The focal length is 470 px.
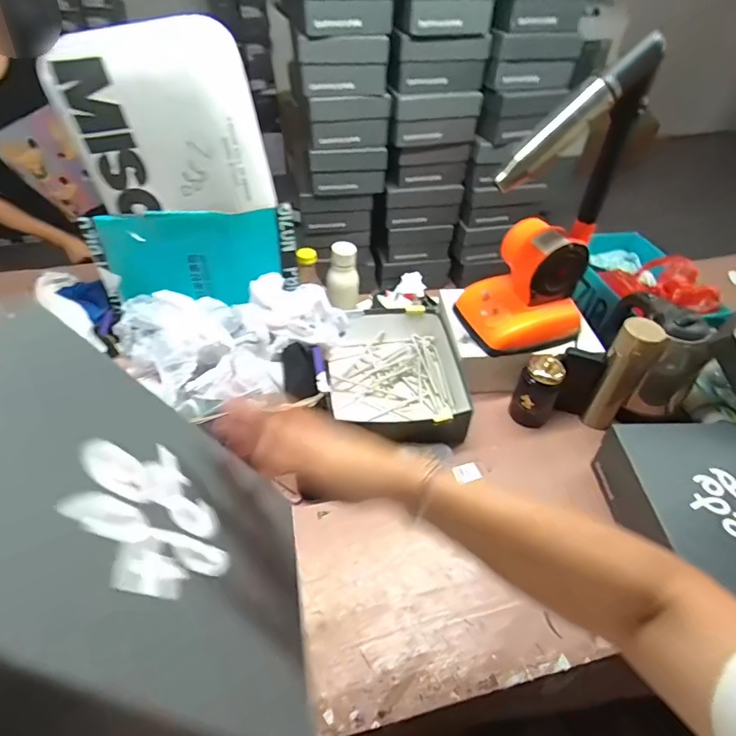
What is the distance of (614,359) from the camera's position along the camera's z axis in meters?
0.837

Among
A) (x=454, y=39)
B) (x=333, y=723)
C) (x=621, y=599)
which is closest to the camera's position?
(x=621, y=599)

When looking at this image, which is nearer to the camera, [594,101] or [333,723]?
[333,723]

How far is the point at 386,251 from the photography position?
1149 mm

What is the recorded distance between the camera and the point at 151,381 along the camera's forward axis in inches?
30.70

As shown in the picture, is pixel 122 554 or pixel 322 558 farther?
pixel 322 558

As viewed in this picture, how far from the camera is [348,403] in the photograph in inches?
36.54

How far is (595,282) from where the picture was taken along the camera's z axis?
1.068 meters

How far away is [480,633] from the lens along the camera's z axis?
0.664 m

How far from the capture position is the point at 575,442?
0.906 meters

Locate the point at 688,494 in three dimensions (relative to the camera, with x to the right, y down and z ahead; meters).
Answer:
(0.489, 0.192, 0.713)

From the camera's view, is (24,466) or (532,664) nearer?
(24,466)

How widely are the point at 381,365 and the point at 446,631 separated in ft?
1.736

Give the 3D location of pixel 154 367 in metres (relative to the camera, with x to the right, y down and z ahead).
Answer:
(-0.362, -0.001, 0.794)

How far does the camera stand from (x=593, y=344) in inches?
38.98

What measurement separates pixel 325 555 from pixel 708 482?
606 mm

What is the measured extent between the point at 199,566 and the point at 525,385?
708mm

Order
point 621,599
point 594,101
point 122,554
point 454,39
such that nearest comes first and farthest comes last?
point 122,554
point 621,599
point 594,101
point 454,39

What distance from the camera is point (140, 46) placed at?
0.654 m

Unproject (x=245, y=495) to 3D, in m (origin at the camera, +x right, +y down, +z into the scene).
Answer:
(-0.111, 0.115, 0.421)

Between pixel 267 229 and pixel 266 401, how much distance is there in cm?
31.6

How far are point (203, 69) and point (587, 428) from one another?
2.975ft

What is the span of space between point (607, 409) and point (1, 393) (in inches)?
36.19
